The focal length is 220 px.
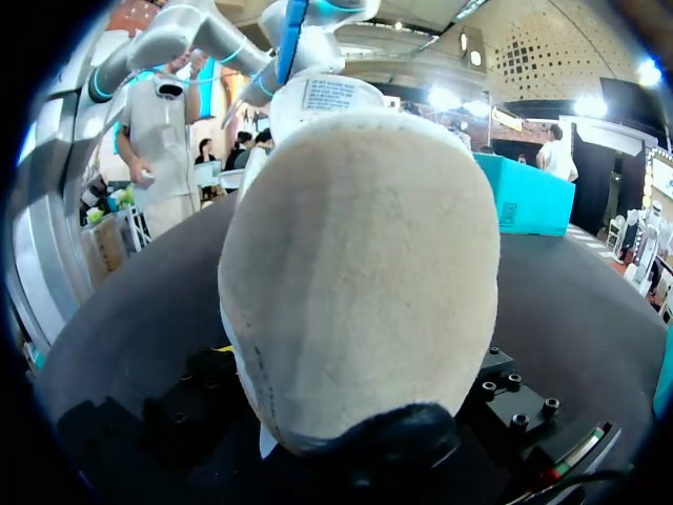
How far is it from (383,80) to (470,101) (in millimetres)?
2418

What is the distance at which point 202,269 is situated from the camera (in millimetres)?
219

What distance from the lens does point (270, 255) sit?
0.044 m

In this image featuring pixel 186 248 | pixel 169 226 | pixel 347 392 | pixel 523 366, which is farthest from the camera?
pixel 169 226

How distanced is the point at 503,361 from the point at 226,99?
497.2 centimetres

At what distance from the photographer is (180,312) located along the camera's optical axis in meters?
0.152

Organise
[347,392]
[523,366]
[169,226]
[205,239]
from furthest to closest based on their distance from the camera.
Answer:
1. [169,226]
2. [205,239]
3. [523,366]
4. [347,392]

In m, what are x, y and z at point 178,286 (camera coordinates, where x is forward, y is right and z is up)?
(0.187, -0.189, -0.031)

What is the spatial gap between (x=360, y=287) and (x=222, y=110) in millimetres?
4735

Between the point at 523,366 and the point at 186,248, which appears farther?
the point at 186,248

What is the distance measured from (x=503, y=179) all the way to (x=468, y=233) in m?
0.371

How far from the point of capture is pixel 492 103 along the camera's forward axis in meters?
3.713

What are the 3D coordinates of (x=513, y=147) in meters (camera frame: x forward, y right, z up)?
(3.574, 3.713, 2.535)

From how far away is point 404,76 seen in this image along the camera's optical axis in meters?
4.392

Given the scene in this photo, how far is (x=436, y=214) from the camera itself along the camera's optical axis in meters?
0.043

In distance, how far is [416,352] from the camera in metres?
0.043

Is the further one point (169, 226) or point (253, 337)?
point (169, 226)

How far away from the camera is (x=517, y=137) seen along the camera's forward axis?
144.15 inches

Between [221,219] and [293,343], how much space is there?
45.2 cm

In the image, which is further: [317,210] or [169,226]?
[169,226]

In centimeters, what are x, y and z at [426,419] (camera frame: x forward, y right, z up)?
(3.9, 1.7, -3.7)

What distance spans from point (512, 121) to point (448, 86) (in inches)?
75.62

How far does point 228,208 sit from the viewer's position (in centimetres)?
47.4
